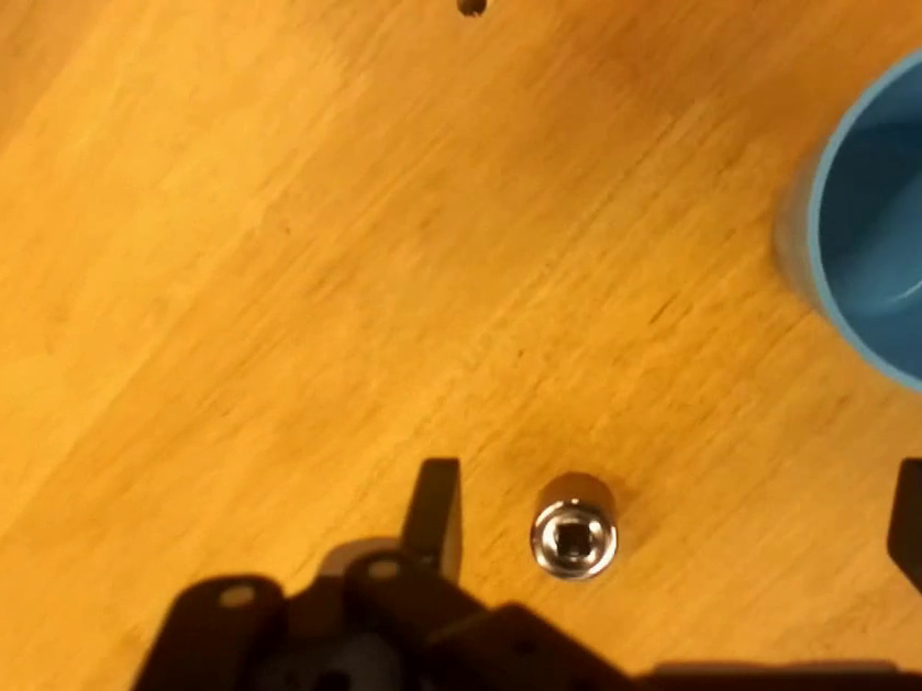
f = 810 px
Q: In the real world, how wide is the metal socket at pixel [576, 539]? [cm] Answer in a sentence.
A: To fit around the metal socket at pixel [576, 539], the fingers should spread 2.6 centimetres.
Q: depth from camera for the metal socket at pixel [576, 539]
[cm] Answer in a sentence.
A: Seen from the camera, the metal socket at pixel [576, 539] lies at a depth of 24.5 centimetres.
